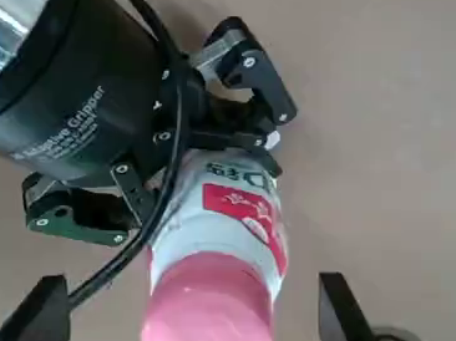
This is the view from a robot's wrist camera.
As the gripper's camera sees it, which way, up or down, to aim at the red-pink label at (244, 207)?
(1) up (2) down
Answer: (1)
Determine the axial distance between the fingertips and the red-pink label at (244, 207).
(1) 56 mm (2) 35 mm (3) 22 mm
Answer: (2)
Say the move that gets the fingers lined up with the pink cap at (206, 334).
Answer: 4 mm to the right, 9 mm down
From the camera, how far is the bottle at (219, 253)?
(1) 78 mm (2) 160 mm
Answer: (2)
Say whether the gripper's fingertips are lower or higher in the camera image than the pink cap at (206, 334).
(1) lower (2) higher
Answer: (2)
